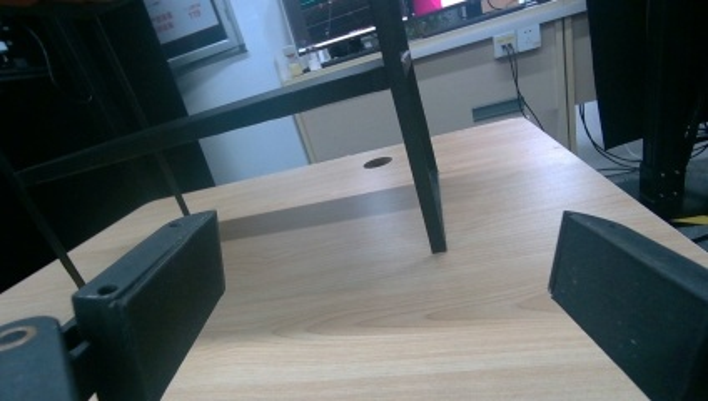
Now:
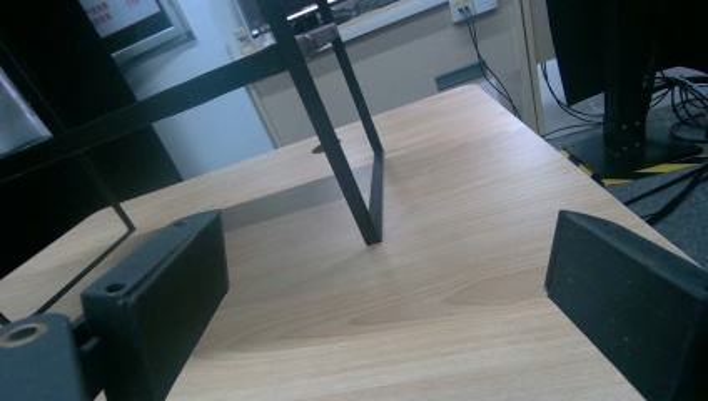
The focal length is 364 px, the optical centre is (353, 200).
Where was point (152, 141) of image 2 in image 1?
[194, 143]
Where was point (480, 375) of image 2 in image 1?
[559, 368]
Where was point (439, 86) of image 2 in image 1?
[476, 117]
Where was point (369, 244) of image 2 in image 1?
[435, 252]
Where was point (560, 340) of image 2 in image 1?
hidden
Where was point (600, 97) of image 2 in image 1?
[638, 143]
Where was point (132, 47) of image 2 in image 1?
[188, 55]
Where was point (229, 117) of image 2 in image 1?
[268, 128]
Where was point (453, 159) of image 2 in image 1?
[510, 184]
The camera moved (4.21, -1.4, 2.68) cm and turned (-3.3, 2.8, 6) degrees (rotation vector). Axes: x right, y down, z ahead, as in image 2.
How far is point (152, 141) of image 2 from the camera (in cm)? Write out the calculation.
Same point in image 1: (194, 143)
Lens distortion: small
Without the rotation = (194, 143) rotated by (3.3, -2.8, -6) degrees = (164, 138)
Shift in x = 164 − 152 = 12 px
Pixels from centre = 164 − 353 = -189 px
Depth = (focal length × move right − pixels from centre × move ahead) / shift = (364 × 4.21 − (-189) × 2.68) / 12 = (1532.44 − (-506.52)) / 12 = 2038.96 / 12 = 169.9 cm
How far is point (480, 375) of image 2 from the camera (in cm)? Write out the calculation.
Same point in image 1: (559, 368)
Lens distortion: small
Without the rotation = (559, 368) rotated by (3.3, -2.8, -6) degrees = (546, 319)
Shift in x = 546 − 480 = 66 px
Pixels from centre = 546 − 353 = 193 px
Depth = (focal length × move right − pixels from centre × move ahead) / shift = (364 × 4.21 − 193 × 2.68) / 66 = (1532.44 − 517.24) / 66 = 1015.2 / 66 = 15.4 cm
